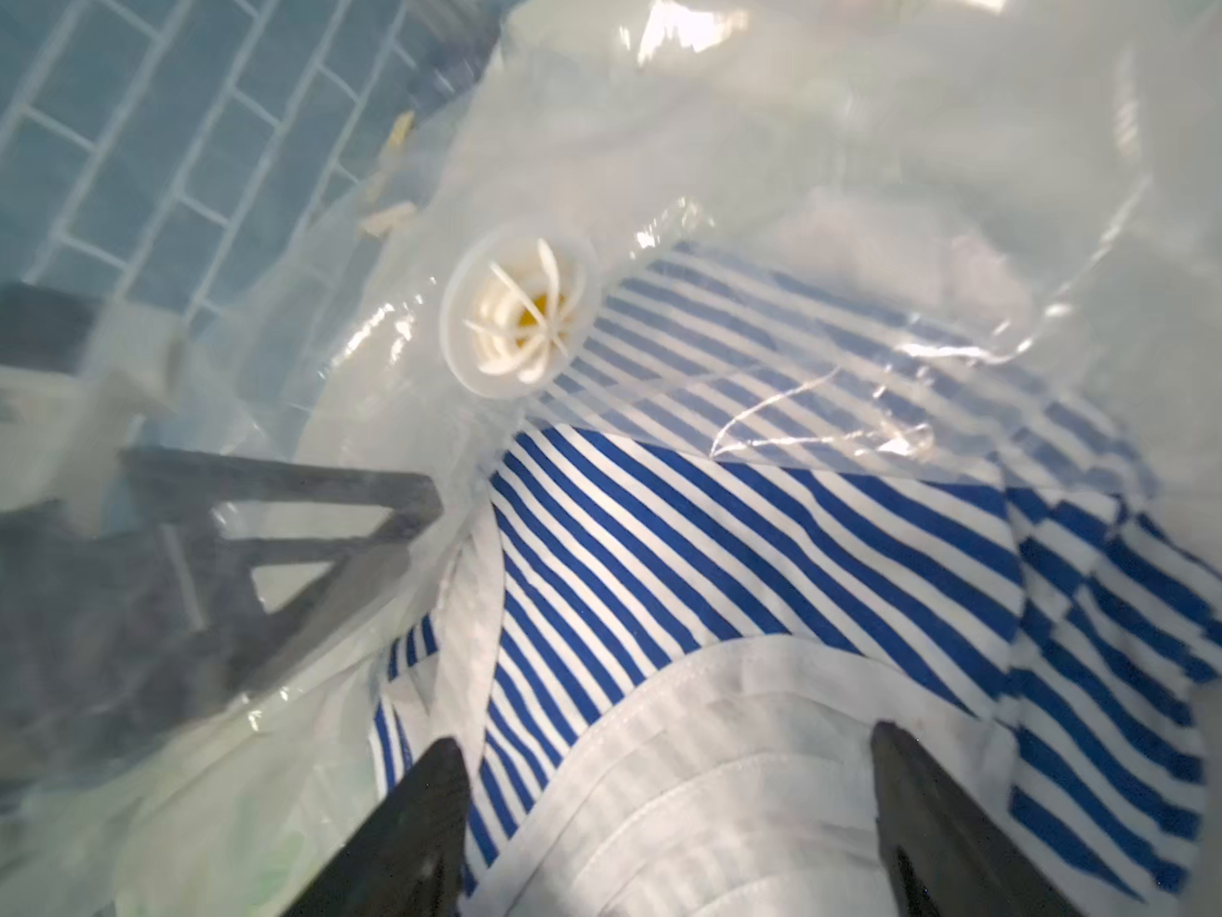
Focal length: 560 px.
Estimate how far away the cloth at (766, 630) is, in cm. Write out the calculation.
True size ~ 21.2 cm
Edges: (495, 556), (1202, 750)
Size in the image = sqrt((1202 - 495)**2 + (750 - 556)**2) = 733 px
Distance from the camera = focal length * true size / size in the image = 560 * 21.2 / 733 = 16.2 cm
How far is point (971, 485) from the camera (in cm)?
15.2
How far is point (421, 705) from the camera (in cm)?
24.0
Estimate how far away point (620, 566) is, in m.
0.196
